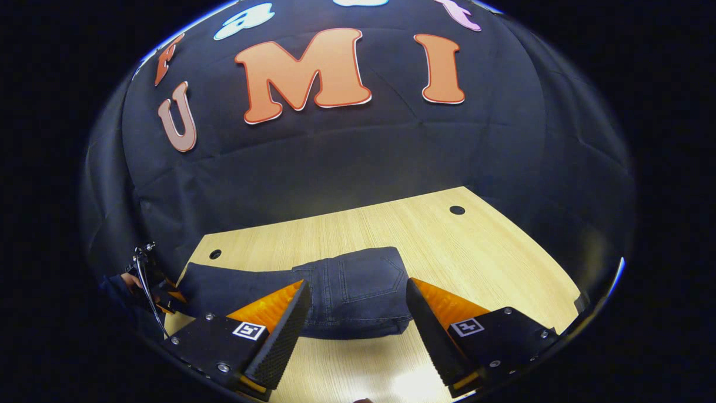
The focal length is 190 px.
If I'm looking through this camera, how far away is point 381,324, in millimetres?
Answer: 251 mm.
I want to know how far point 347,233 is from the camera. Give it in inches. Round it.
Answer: 21 in.
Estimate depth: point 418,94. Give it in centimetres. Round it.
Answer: 44 cm.
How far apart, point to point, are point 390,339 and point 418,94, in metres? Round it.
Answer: 0.66 m.
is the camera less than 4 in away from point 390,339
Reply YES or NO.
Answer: NO.
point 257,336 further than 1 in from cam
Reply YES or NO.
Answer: YES.
